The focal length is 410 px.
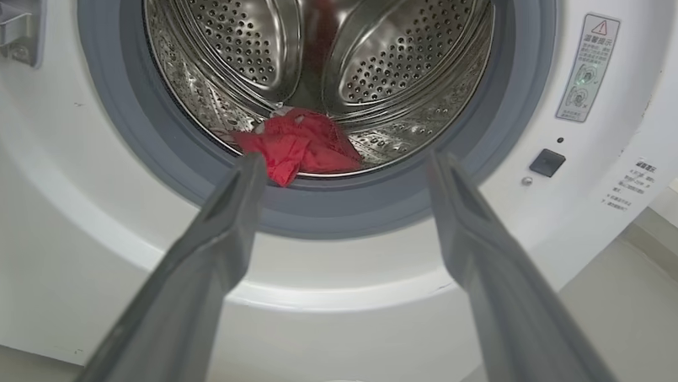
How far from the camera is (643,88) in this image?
28.4 centimetres

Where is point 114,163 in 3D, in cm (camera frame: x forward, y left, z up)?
(35.5, 18.9, 2.4)

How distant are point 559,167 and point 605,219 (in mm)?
66

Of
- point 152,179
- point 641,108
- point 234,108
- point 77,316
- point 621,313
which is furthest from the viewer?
point 621,313

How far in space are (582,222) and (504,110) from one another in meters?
0.130

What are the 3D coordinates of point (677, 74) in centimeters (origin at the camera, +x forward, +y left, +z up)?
(27.0, -23.9, 8.1)

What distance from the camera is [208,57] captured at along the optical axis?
2.306 ft

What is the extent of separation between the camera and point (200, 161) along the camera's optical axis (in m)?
0.385

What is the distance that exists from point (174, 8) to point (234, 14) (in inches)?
3.69

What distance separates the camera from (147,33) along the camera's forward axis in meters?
0.363

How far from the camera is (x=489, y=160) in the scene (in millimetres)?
342

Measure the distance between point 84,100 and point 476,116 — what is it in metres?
0.317

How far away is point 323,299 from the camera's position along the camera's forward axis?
44.0 centimetres

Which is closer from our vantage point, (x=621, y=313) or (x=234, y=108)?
(x=234, y=108)

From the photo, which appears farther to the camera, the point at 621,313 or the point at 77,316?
the point at 621,313

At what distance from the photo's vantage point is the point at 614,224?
14.28 inches

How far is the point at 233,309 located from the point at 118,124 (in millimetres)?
213

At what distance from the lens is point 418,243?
1.334 ft

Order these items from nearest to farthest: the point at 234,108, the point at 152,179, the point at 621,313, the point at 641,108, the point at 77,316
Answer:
the point at 641,108
the point at 152,179
the point at 77,316
the point at 234,108
the point at 621,313

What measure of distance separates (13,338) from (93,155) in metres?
0.286

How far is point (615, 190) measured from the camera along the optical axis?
33.7 cm

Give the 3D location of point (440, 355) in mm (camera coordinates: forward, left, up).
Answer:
(488, -115, -184)

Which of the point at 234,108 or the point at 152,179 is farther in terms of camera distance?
the point at 234,108
